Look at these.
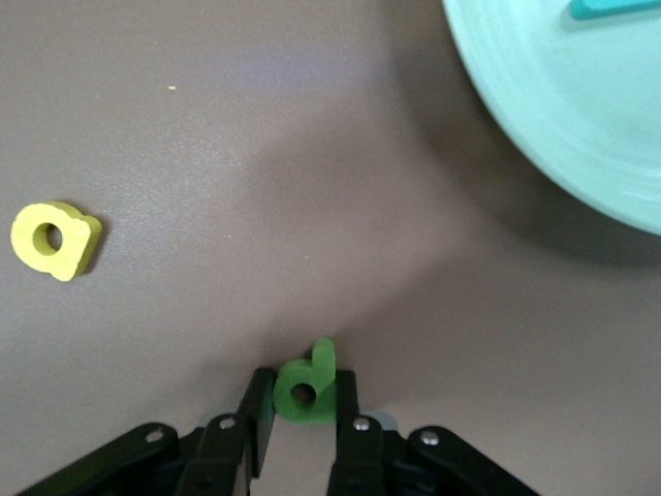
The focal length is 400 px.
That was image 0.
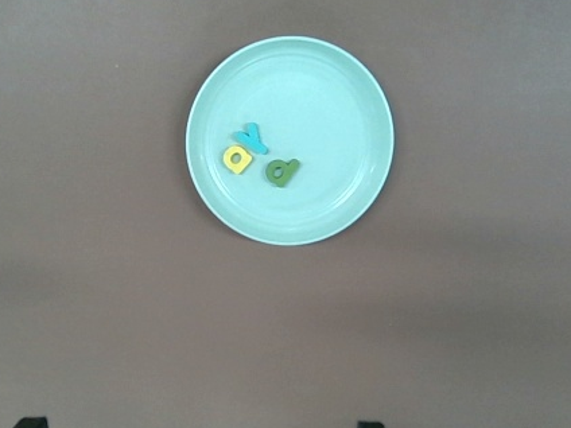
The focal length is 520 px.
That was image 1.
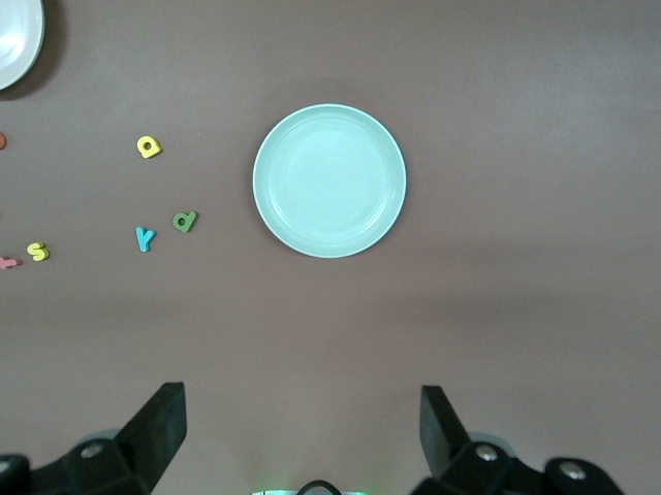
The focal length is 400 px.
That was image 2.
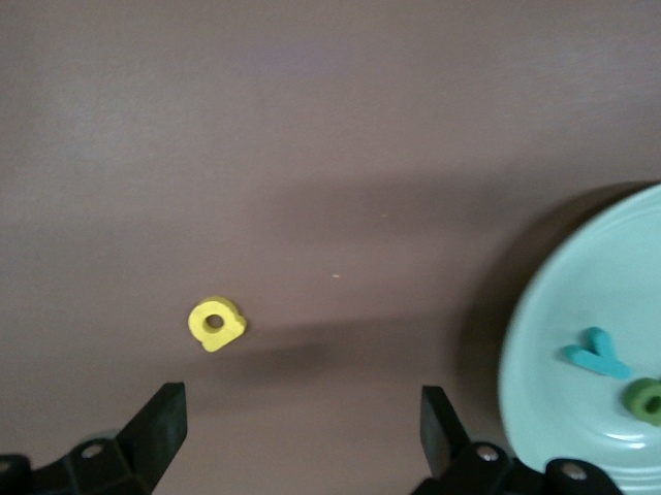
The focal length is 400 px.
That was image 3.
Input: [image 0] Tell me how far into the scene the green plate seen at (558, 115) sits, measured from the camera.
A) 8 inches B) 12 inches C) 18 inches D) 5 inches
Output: D
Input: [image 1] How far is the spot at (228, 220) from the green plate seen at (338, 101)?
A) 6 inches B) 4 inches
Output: A
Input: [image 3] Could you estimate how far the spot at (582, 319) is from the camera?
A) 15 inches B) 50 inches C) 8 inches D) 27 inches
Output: C
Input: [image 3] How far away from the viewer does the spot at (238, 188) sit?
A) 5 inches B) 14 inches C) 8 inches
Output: C
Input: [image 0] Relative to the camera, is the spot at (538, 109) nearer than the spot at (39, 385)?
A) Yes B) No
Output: A
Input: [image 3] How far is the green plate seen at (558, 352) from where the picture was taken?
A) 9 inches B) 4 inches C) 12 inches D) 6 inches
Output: A
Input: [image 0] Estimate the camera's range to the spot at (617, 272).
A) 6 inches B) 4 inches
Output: A
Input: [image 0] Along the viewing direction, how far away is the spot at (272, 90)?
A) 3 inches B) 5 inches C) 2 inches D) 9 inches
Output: B
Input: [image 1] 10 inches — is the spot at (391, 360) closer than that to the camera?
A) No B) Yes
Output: A
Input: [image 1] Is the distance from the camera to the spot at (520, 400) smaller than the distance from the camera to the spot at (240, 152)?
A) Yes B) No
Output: B
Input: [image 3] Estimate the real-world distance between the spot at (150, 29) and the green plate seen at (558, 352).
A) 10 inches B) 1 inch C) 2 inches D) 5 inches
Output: A
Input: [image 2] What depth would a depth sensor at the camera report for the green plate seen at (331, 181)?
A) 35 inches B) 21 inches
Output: B
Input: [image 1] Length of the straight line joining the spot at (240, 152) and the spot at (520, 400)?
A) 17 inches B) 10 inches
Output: A
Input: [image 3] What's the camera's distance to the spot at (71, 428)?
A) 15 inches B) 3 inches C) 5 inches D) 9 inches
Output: D
